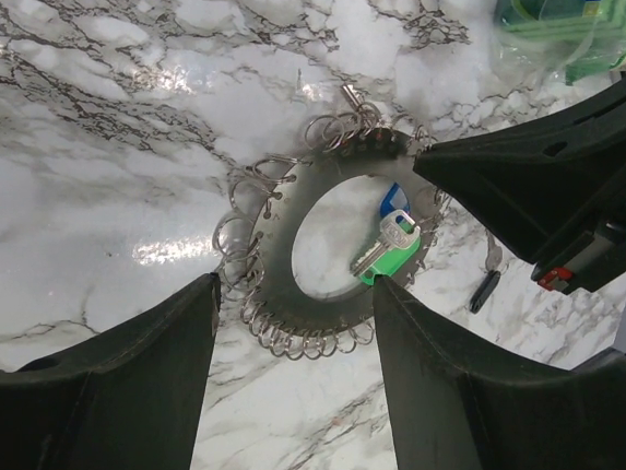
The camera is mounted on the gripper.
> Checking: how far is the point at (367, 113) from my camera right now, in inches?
I'd say 10.3 inches.
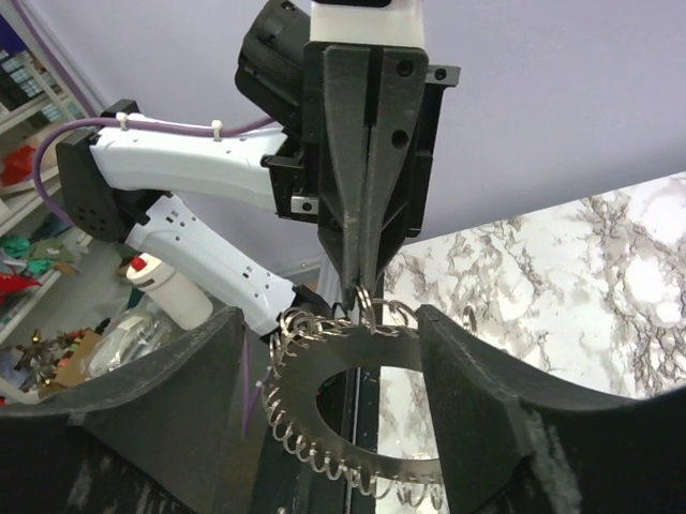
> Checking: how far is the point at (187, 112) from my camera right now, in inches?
I'd say 26.5 inches.
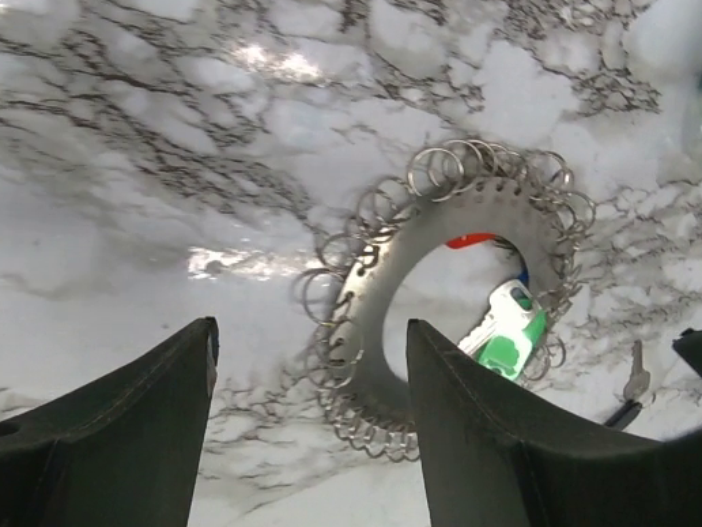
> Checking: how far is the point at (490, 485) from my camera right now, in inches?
I'd say 2.8 inches.
